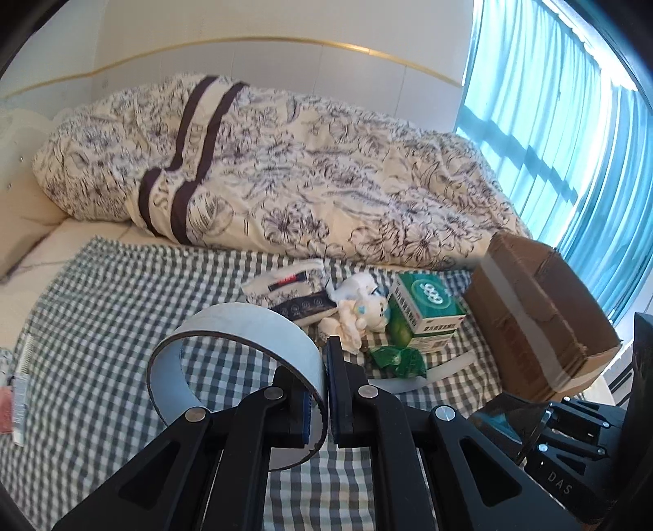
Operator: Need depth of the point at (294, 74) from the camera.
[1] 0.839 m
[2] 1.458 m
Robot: 1
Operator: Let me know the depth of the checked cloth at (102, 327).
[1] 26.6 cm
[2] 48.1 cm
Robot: 1
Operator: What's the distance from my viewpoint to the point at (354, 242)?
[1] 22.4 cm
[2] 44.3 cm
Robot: 2
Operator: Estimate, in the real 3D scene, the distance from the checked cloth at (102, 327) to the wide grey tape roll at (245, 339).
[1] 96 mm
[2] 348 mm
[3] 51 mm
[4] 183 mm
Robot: 2
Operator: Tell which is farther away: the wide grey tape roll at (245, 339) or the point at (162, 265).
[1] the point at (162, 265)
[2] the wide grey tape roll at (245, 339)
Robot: 1
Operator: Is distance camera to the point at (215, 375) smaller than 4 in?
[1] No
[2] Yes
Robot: 1
